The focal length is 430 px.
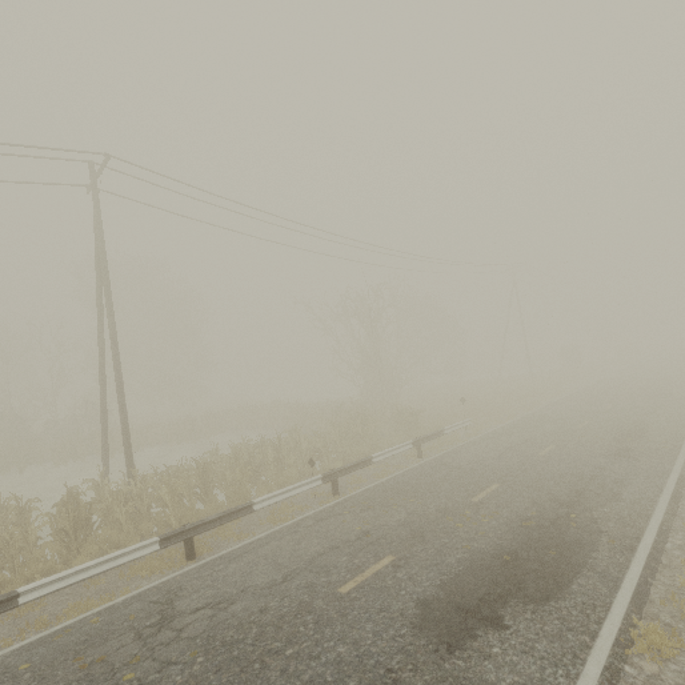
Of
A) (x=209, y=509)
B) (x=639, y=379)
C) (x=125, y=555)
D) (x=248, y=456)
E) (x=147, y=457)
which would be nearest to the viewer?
(x=125, y=555)

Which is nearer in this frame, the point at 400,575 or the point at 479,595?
the point at 479,595

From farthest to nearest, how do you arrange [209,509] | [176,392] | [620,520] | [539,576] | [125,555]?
[176,392]
[209,509]
[620,520]
[125,555]
[539,576]

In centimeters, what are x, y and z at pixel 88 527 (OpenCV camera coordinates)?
(-656, 482, 1042)

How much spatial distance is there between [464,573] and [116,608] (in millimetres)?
6339

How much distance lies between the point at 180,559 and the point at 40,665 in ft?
12.2

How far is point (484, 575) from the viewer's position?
723 cm

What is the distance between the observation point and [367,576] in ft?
24.5

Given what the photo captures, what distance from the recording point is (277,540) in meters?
9.66

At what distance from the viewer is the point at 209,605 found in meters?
7.00

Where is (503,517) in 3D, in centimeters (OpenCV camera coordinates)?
(364, 405, 960)

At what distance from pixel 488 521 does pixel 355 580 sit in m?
3.68

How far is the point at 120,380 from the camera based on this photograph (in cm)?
1486

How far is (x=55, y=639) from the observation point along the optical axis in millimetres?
6488

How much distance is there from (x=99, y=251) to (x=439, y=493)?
46.0ft

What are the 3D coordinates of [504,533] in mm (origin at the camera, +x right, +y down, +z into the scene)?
(3368, 4043, 8769)

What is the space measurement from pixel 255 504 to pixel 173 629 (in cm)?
431

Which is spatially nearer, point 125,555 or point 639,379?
point 125,555

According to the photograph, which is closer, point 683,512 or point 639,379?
point 683,512

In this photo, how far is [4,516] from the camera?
10941 mm

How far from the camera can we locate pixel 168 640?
20.0ft
